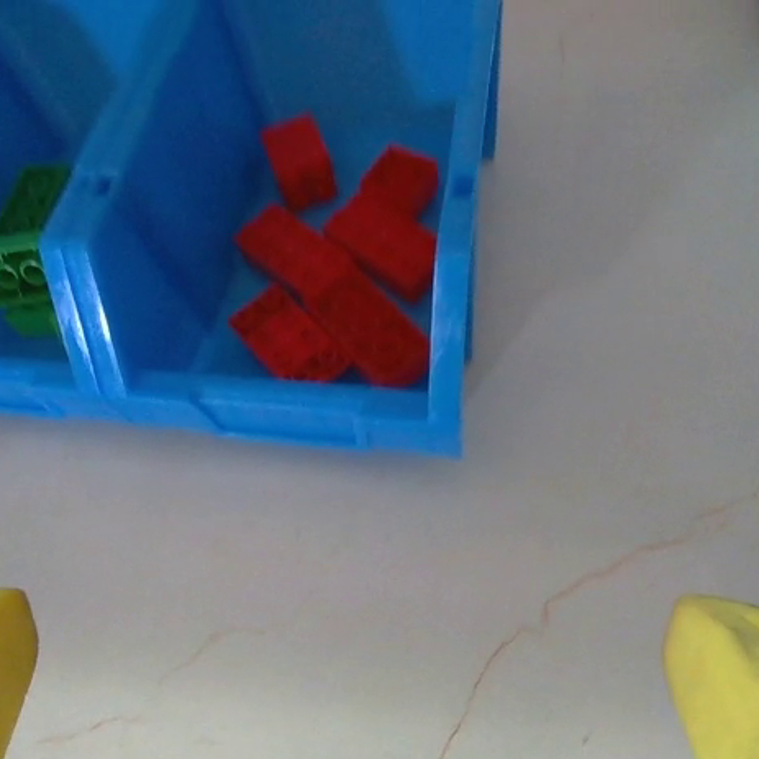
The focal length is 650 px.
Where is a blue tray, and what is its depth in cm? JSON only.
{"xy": [151, 94], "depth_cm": 27.5}
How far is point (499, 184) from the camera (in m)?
0.364
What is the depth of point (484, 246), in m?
0.346
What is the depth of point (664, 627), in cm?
24.7
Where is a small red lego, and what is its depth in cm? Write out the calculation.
Pixel: (390, 245)
Edges: (366, 270), (409, 218)
Span in pixels = sqrt((409 - 366)^2 + (270 - 218)^2) = 67 px
Actual span ≈ 3.5 cm
Distance = focal length * actual span / span in pixels = 650 * 3.5 / 67 = 34.0 cm
